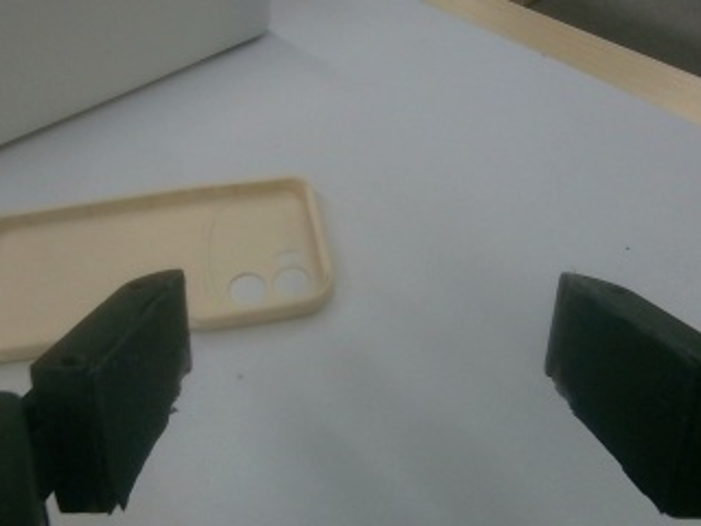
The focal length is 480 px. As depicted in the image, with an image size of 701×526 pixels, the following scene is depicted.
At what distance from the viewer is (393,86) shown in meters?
0.31

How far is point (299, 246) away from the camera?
232mm

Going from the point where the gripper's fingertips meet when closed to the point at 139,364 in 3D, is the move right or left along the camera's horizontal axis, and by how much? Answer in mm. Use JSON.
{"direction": "left", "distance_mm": 37}

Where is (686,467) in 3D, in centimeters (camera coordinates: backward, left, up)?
(-7.0, -4.8, -2.9)

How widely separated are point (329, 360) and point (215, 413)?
0.05 metres

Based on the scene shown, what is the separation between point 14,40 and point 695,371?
30.9 cm

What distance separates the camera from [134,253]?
0.744ft

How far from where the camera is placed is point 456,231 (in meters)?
0.24

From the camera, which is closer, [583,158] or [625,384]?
[625,384]

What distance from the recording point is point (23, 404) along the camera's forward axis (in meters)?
0.06

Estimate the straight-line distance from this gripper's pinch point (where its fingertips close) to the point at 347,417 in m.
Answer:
0.09

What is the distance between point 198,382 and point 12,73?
0.20 metres

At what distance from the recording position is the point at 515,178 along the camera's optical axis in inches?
10.34

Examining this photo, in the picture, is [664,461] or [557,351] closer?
[664,461]

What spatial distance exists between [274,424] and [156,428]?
0.351ft

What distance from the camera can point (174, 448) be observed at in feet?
0.57

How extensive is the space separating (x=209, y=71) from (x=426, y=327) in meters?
0.23

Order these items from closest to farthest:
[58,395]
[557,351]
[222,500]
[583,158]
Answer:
[58,395] < [557,351] < [222,500] < [583,158]

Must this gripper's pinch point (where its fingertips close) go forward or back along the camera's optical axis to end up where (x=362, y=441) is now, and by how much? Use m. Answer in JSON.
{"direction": "forward", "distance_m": 0.066}

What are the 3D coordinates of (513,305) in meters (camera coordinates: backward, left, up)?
(-0.215, -0.072, -0.019)

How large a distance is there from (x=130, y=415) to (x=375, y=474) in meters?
0.12

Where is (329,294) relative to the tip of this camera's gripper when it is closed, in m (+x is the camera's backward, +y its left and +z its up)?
(-0.103, 0.012, -0.008)

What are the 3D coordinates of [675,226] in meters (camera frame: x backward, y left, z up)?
(-0.242, -0.160, 0.018)

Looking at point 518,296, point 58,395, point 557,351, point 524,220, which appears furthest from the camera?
point 524,220

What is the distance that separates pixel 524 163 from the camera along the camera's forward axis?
0.27 m

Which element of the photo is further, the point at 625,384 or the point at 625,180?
the point at 625,180

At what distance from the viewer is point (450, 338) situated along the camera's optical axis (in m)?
0.20
